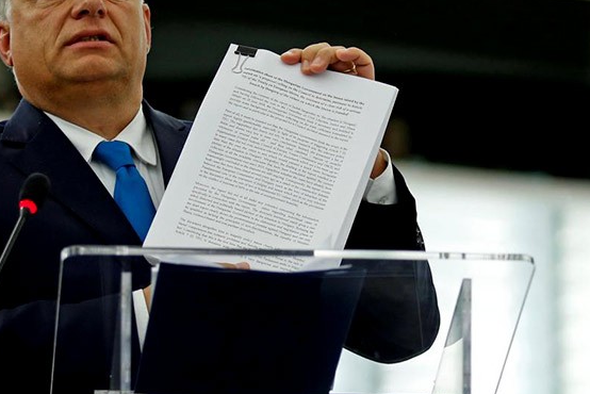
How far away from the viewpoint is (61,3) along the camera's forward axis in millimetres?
5070

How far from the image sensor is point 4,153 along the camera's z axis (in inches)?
193

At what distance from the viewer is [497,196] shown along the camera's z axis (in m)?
17.9

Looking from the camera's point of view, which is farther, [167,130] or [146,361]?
[167,130]

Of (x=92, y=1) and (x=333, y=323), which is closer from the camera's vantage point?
(x=333, y=323)

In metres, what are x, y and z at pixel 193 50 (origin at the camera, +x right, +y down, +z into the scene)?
(-0.51, -0.73, 15.77)

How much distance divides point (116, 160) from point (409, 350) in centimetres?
98

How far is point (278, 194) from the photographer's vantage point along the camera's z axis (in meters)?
4.50

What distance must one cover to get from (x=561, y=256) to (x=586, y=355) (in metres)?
0.68

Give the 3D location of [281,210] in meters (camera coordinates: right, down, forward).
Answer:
(-0.02, 0.02, 4.48)

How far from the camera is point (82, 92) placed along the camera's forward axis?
16.5 feet

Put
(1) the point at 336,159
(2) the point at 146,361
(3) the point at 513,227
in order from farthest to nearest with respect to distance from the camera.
(3) the point at 513,227 → (1) the point at 336,159 → (2) the point at 146,361

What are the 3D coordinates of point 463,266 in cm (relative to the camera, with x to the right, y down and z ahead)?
(21, 9, 390)

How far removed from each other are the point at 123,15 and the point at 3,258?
1.11 meters

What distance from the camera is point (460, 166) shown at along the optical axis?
1753 cm

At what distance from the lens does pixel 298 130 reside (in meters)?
4.61

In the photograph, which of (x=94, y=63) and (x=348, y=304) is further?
(x=94, y=63)

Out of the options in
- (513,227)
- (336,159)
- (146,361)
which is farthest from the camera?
(513,227)

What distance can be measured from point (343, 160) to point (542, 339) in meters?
13.2

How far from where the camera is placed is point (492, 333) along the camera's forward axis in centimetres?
399

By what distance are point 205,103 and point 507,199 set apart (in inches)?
525

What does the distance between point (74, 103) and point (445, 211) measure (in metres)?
12.6

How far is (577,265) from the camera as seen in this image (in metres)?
18.2
